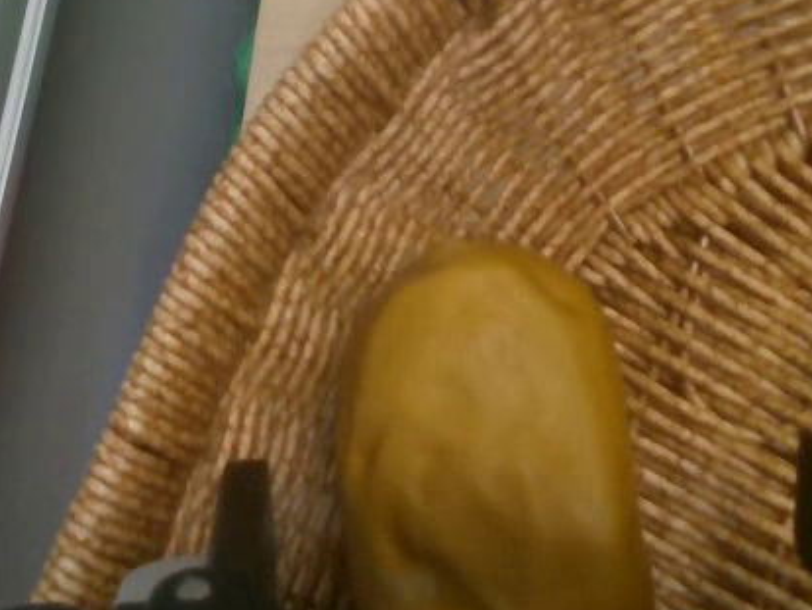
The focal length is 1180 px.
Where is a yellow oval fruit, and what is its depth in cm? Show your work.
Location: (499, 463)
Edges: (335, 477), (632, 445)
Size in the image = √((632 - 335)² + (477 - 445)²) = 299 px
Actual size ≈ 4.9 cm
Distance from the camera = focal length × actual size / size in the image = 1180 × 4.9 / 299 = 19.3 cm
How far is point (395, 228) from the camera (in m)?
0.23
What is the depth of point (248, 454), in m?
0.23
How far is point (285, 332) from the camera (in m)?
0.23
